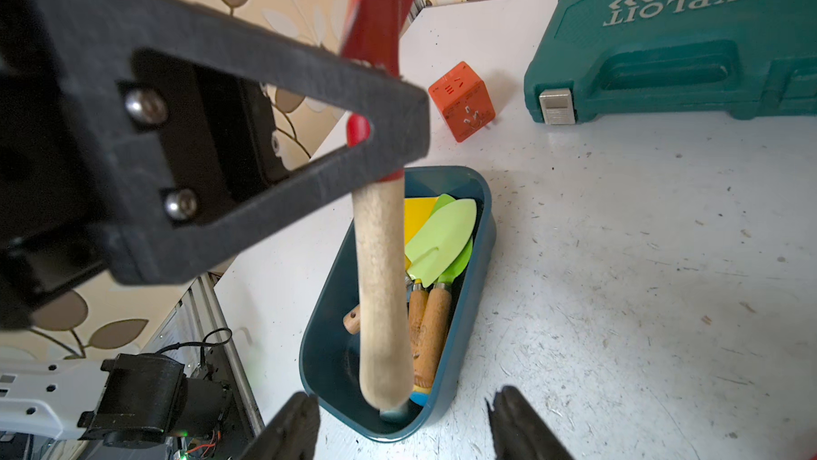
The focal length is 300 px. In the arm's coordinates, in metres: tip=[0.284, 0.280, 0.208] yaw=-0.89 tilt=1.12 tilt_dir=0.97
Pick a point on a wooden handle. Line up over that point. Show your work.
Wooden handle: pixel (434, 325)
Where the gripper would land: (527, 435)
Offset right in the picture ≈ -0.057 m
Offset up in the picture ≈ 0.080 m
Picture right, in the arm's axes = (cos(yaw), sin(yaw)) = (cos(-0.89), sin(-0.89)) = (0.629, -0.777)
Picture up, in the arm's axes = (-sin(yaw), cos(yaw)) = (0.777, 0.629)
Move = offset right × picture right + offset up × picture up = -0.057 × (0.629, -0.777) + 0.080 × (0.777, 0.629) = (0.026, 0.095) m
Target = tip + move = (0.284, 0.280) + (0.026, 0.095) = (0.310, 0.375) m
Distance to move = √(0.026² + 0.095²) = 0.098 m
Lined up before the move (within 0.02 m)? 0.098 ≥ 0.02, so no
